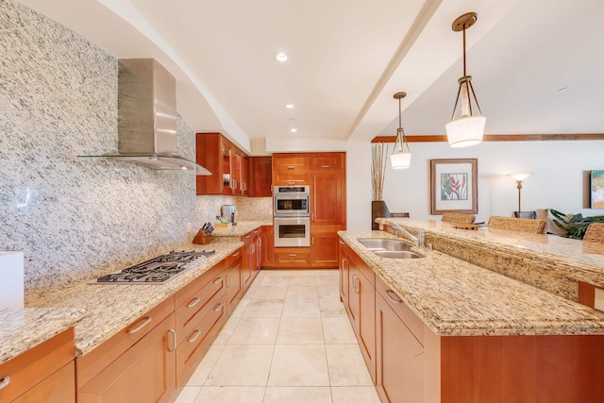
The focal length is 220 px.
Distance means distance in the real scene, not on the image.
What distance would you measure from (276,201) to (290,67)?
2.43 meters

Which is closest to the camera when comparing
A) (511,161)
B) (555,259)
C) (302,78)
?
(555,259)

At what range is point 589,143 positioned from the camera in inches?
178

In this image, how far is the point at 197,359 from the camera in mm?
1757

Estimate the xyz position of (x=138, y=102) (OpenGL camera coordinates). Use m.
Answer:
(-1.21, 0.73, -1.64)

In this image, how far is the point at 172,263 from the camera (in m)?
1.62

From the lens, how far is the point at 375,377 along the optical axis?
1430mm

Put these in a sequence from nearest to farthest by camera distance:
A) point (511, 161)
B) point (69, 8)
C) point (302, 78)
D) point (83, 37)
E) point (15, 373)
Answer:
point (15, 373), point (69, 8), point (83, 37), point (302, 78), point (511, 161)

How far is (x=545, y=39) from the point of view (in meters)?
1.74

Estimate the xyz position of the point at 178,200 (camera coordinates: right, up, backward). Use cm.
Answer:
(-136, 1, -244)

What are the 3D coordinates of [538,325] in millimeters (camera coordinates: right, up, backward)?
(711, -372, -666)

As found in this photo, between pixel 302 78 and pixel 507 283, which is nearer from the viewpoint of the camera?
pixel 507 283

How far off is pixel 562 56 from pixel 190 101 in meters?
3.52

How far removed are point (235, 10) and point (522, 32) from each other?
209 cm

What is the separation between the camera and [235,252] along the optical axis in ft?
8.28

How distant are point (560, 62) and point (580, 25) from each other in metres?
0.63

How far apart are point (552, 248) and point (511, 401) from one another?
0.73 metres

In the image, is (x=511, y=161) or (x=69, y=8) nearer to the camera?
(x=69, y=8)

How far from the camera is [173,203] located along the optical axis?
2328 millimetres

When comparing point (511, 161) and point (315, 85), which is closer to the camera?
point (315, 85)

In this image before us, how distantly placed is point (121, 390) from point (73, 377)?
28 centimetres

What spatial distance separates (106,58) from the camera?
1558 mm

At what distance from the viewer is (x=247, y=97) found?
2547mm
